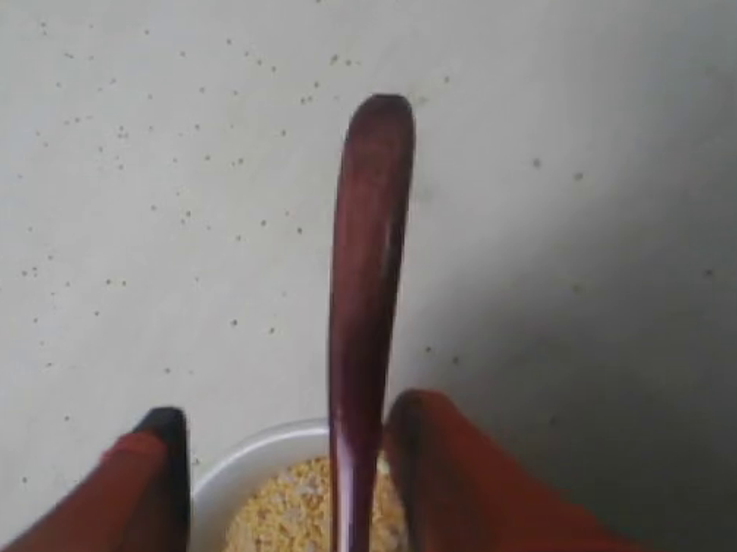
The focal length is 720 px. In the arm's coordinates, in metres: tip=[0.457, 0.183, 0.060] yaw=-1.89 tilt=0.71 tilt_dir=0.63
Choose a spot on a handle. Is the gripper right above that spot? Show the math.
Handle: at (367, 280)
Going straight down, the gripper lands at: (340, 450)
Offset right in the image ≈ 0.007 m
Offset up in the image ≈ 0.031 m
Image right, in the arm's axes = (cos(yaw), sin(yaw)) = (cos(-1.89), sin(-1.89)) = (-0.314, -0.949)
Image up, in the arm's axes = (-sin(yaw), cos(yaw)) = (0.949, -0.314)
Move = offset right × image right + offset up × image up = 0.007 × (-0.314, -0.949) + 0.031 × (0.949, -0.314) = (0.027, -0.016) m
New position = tip + move = (0.457, 0.183) + (0.027, -0.016) = (0.484, 0.167) m
Length of the move = √(0.027² + (-0.016)²) = 0.031 m
Lined up (within 0.02 m)? 0.031 ≥ 0.02, so no
